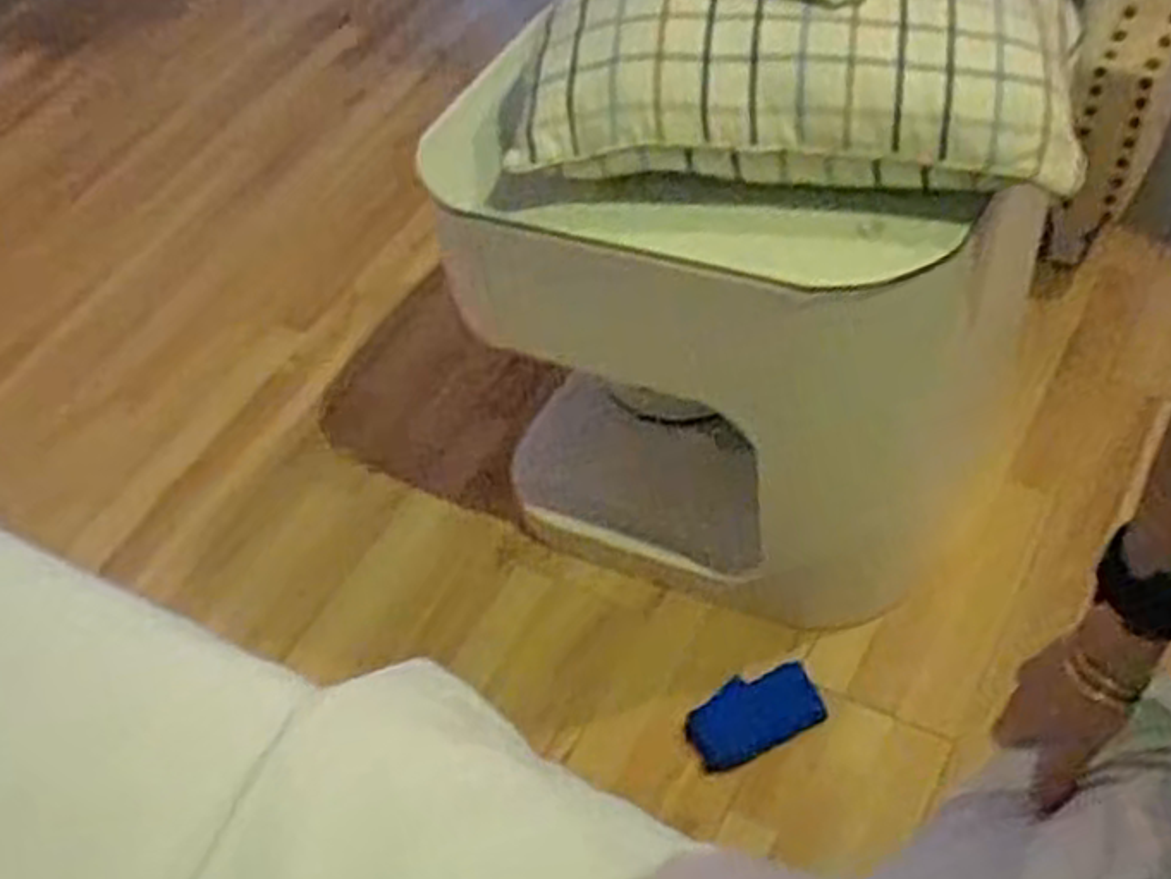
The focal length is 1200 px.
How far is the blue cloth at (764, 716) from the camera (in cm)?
139.9
